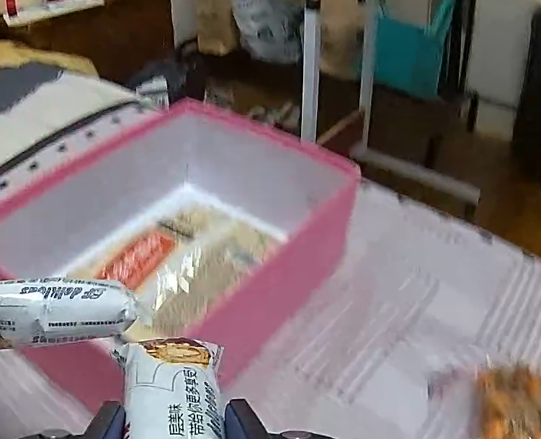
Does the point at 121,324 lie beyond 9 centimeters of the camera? yes
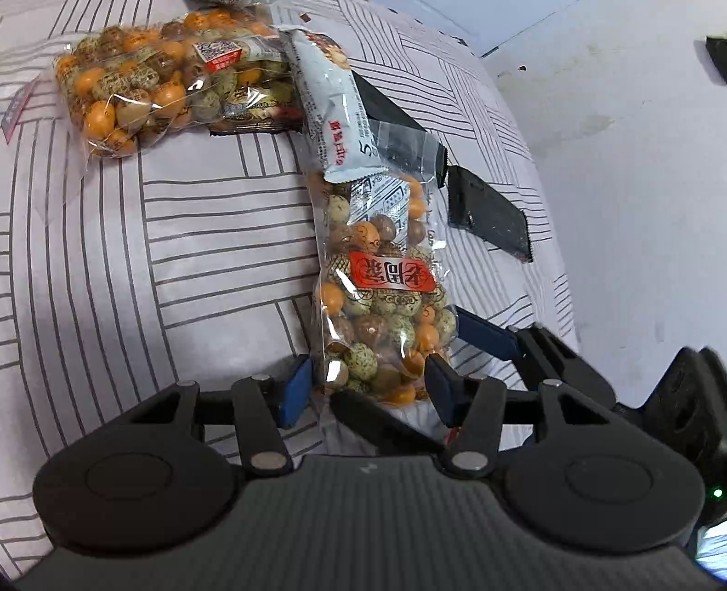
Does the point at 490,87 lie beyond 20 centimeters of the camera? yes
